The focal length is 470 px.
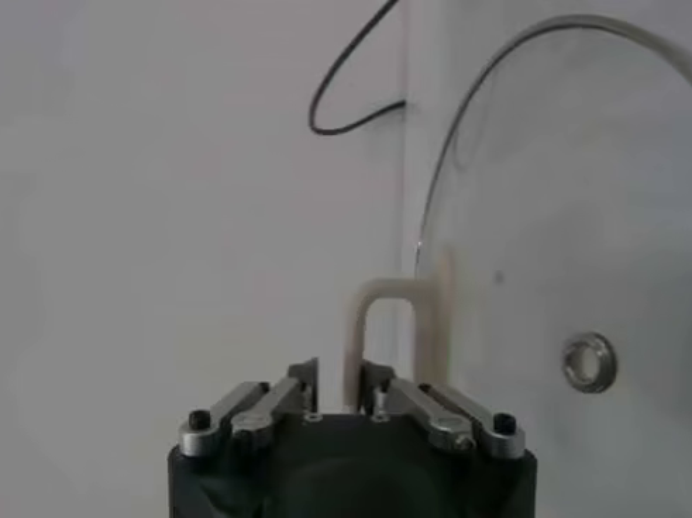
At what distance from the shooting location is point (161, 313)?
526 mm

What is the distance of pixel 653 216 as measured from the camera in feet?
0.614

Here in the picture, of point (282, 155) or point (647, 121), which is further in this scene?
point (282, 155)

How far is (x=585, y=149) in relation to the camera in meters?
0.228

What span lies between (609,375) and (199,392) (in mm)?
439

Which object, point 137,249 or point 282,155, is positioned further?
point 282,155

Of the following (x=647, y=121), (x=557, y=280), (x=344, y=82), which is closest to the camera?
(x=647, y=121)

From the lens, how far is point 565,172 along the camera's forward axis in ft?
0.801

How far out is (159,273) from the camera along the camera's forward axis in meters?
0.531

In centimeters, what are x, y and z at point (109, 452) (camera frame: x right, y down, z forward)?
(-26.6, 21.7, 49.7)

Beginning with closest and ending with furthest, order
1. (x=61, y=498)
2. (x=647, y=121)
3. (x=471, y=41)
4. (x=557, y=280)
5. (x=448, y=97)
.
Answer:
(x=647, y=121), (x=557, y=280), (x=471, y=41), (x=448, y=97), (x=61, y=498)

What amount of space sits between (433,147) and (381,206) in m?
0.136

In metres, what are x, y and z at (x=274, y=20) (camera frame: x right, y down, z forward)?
(-0.093, -0.306, 0.594)

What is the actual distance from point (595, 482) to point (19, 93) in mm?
653

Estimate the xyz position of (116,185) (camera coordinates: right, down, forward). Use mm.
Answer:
(-272, -88, 531)

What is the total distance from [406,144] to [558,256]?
372mm

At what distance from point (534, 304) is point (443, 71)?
274 mm

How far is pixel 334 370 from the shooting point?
563 millimetres

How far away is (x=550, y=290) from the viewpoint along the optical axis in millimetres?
256

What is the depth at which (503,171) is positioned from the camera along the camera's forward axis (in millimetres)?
314

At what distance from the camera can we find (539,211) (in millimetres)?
269

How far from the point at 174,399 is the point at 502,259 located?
0.398 m

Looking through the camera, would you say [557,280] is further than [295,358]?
No
